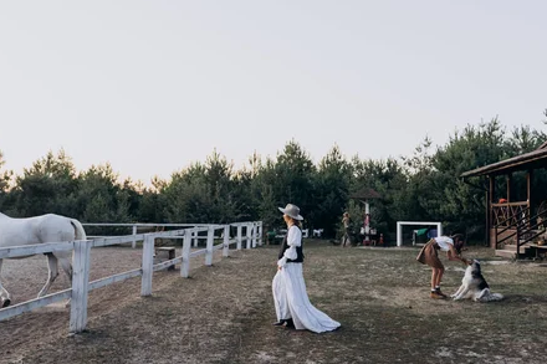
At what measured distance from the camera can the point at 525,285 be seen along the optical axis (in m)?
10.9

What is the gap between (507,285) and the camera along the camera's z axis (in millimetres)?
10929

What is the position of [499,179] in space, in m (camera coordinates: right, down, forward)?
(9.95, -0.11, 25.21)

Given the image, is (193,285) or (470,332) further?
(193,285)

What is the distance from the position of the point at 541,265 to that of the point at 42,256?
1461 cm

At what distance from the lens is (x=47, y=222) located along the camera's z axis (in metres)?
9.26

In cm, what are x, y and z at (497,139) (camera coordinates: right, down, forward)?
(1054, -199, 2683)

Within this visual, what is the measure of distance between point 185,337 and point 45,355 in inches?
60.4

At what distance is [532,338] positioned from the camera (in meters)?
6.39

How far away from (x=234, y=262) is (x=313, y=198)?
13858 millimetres

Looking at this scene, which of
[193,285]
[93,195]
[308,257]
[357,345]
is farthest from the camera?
[93,195]

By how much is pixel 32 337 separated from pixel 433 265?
609 centimetres

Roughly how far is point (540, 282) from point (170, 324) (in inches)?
310

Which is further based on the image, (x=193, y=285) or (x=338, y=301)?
(x=193, y=285)

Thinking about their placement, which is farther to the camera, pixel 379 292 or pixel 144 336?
pixel 379 292

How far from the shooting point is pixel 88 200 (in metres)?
26.6

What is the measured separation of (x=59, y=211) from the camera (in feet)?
84.2

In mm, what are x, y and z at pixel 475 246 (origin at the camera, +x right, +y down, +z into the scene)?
(8166, 2618, 23093)

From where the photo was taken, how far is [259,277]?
468 inches

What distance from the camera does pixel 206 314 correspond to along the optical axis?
25.0 feet

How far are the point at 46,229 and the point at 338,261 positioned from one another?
28.8 feet

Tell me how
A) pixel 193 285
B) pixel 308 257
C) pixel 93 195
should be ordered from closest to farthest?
pixel 193 285, pixel 308 257, pixel 93 195

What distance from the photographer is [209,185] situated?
26514 millimetres
